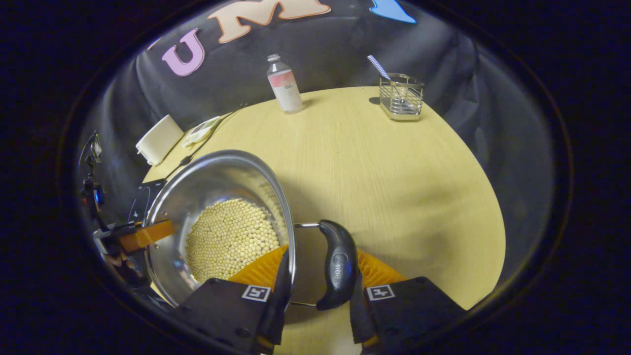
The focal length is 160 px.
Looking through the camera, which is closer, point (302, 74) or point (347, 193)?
point (347, 193)

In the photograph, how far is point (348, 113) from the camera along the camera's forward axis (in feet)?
1.08

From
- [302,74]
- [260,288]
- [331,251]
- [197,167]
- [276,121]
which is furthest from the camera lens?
[302,74]

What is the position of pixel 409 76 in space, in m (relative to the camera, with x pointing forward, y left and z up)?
(0.238, -0.218, 0.280)

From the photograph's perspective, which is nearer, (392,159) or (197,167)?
(197,167)

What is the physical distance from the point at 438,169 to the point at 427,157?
3.2 centimetres

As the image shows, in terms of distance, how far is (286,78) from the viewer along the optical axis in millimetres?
290

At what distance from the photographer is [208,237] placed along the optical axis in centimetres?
17.1

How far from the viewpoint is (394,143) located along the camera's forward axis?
9.64 inches

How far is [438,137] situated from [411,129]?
6.0cm

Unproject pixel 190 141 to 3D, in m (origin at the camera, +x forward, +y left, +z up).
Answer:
(0.393, 0.434, 0.157)

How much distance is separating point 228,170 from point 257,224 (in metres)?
0.09

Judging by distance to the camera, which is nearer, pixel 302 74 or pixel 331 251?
pixel 331 251

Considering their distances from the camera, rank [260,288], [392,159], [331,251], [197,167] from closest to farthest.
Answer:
1. [260,288]
2. [331,251]
3. [197,167]
4. [392,159]

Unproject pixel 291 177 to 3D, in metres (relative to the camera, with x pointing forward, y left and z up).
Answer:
(0.237, 0.039, 0.007)

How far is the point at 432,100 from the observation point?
414 mm

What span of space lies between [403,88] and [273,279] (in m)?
0.37

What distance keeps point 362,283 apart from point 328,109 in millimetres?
395

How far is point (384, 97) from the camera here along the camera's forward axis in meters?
0.28

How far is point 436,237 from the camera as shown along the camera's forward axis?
5.48 inches

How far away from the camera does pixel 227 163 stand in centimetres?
17.2

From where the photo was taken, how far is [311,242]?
0.17 meters

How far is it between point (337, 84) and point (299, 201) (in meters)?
0.48
